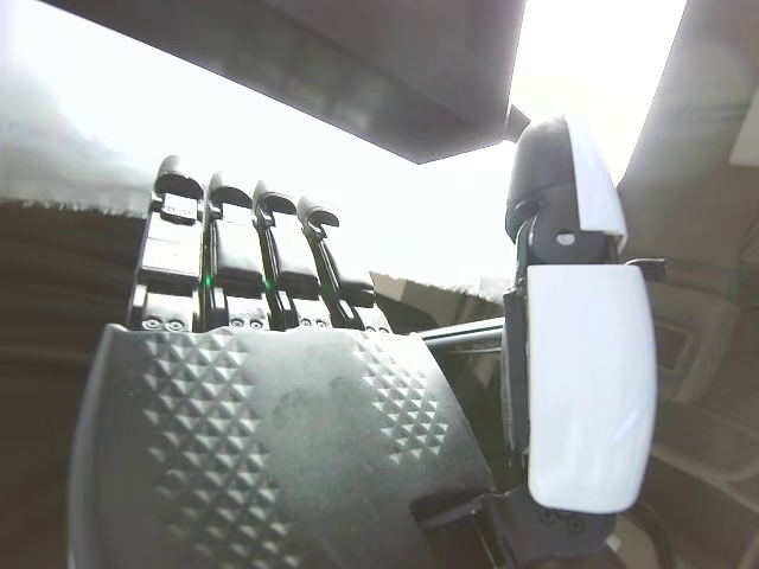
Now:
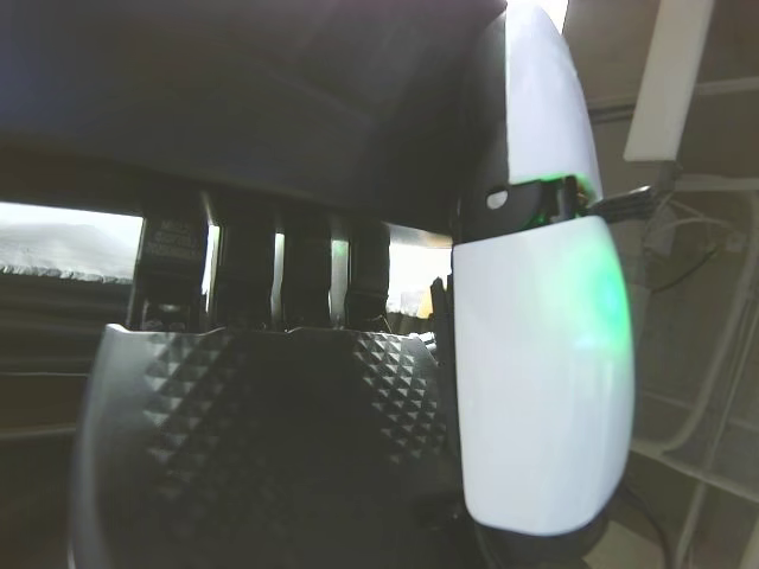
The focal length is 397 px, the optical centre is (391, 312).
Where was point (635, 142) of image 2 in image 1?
[742, 147]
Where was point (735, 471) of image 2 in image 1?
out of view
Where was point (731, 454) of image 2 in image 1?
out of view
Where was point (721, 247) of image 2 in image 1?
out of view
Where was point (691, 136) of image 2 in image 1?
out of view
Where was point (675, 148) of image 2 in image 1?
out of view
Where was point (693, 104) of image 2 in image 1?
out of view
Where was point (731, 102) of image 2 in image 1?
out of view
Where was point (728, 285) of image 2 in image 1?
out of view
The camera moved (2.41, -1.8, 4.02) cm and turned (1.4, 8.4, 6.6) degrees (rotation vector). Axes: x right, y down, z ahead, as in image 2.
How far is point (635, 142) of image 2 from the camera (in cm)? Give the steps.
Match in image 1: (742, 147)
Lens distortion: too large to triangulate
Depth by eye: about 176.9 cm
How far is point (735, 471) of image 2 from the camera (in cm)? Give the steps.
Match in image 1: out of view, so can't triangulate
Depth by eye: about 162.4 cm
